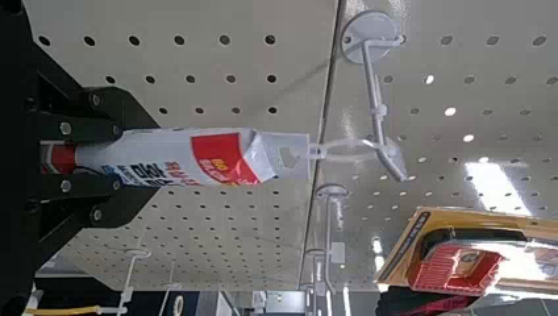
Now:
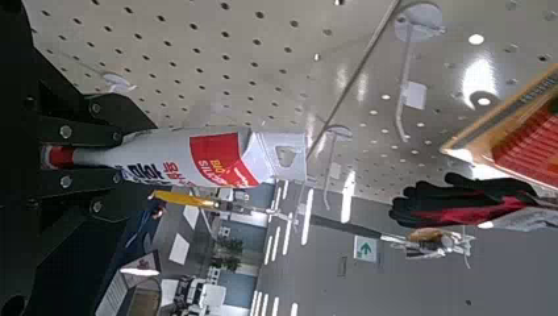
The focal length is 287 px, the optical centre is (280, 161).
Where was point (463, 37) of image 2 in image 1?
[368, 193]
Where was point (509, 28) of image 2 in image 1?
[393, 185]
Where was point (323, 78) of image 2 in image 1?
[286, 227]
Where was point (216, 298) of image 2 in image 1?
out of view
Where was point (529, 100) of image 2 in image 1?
[404, 252]
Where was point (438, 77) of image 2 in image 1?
[367, 213]
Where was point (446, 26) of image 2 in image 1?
[352, 191]
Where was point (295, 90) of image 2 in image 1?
[270, 236]
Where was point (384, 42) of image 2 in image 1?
[317, 204]
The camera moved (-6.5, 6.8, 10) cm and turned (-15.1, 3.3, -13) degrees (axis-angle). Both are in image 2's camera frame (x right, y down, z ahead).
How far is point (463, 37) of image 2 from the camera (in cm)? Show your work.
Match in image 1: (368, 193)
Lens distortion: small
Corrected for the turn = (368, 193) rotated by (15.1, -3.3, 13) degrees = (349, 135)
Disparity in x = 349 - 463 = -114 px
Pixels from centre = 349 - 280 = 69 px
Depth = (focal length × move right - pixels from centre × move ahead) / disparity = (287 × (-6.5) - 69 × 10) / (-114) = (-1865.5 - 690) / (-114) = -2555.5 / (-114) = 22.4 cm
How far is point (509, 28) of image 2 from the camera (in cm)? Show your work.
Match in image 1: (393, 185)
Lens distortion: small
Corrected for the turn = (393, 185) rotated by (15.1, -3.3, 13) degrees = (375, 132)
Disparity in x = 375 - 509 = -134 px
Pixels from centre = 375 - 280 = 95 px
Depth = (focal length × move right - pixels from centre × move ahead) / disparity = (287 × (-6.5) - 95 × 10) / (-134) = (-1865.5 - 950) / (-134) = -2815.5 / (-134) = 21.0 cm
